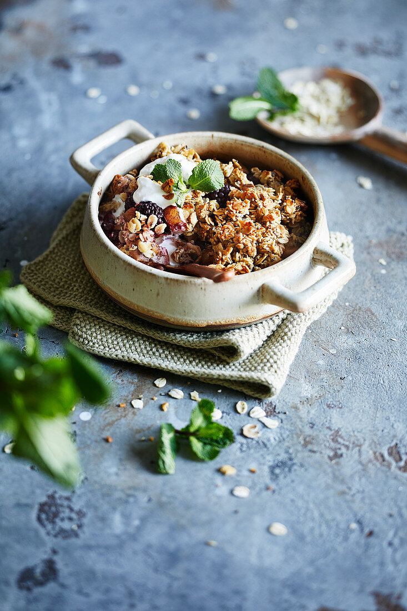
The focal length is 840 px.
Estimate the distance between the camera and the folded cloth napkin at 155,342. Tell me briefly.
Depth: 0.507 m.
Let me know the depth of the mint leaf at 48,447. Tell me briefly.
0.378 m from the camera.
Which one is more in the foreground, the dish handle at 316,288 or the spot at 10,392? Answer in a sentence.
The nearer one is the spot at 10,392.
